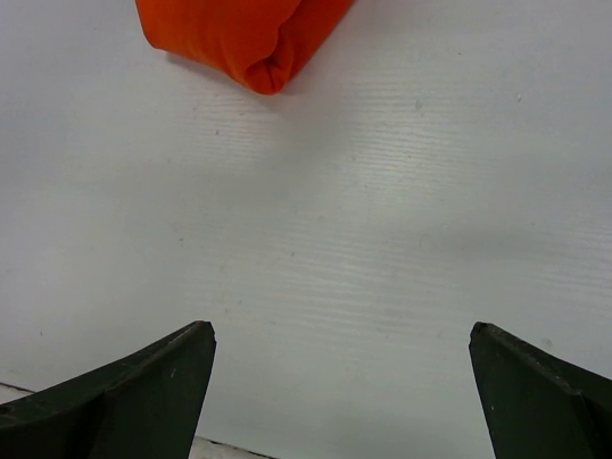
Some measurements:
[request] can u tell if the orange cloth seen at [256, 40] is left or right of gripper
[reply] left
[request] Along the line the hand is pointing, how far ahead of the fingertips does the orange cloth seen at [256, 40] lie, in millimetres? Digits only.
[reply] 162
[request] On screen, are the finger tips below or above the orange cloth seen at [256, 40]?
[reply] below
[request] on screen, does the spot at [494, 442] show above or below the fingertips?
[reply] below
